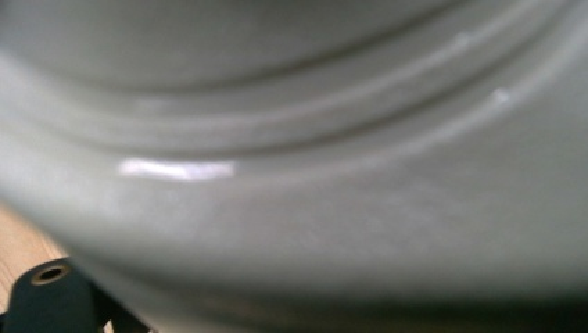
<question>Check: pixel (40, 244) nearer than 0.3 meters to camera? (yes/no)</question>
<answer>Yes</answer>
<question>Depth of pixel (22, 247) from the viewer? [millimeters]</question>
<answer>That's 173 millimeters.</answer>
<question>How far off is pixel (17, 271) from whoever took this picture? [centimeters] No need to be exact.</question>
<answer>Roughly 16 centimeters.</answer>
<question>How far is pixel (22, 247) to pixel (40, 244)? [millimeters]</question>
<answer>~10 millimeters</answer>
